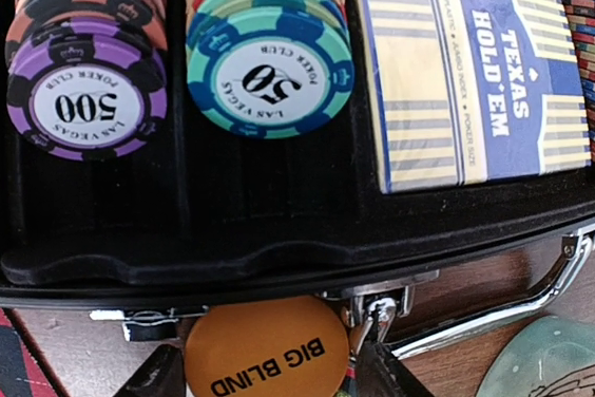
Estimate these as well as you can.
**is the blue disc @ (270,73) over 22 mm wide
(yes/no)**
Yes.

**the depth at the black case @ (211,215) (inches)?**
3.6 in.

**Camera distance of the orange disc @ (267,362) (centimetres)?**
9.0 cm.

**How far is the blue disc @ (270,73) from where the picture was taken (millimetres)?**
80 mm.

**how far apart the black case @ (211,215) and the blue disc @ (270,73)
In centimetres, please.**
3.9 cm.

